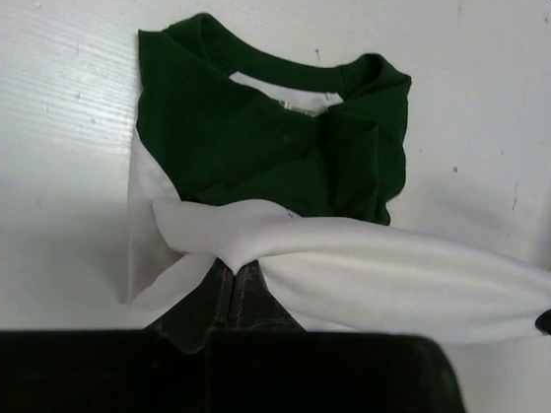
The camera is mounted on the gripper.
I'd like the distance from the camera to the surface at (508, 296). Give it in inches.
8.6 in

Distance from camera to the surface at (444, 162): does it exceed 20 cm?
yes

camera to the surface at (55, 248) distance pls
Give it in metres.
0.280 m

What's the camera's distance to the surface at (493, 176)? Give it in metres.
0.463 m

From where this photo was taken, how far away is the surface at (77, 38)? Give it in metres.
0.269 m

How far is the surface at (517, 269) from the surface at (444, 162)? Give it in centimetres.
23.2 cm

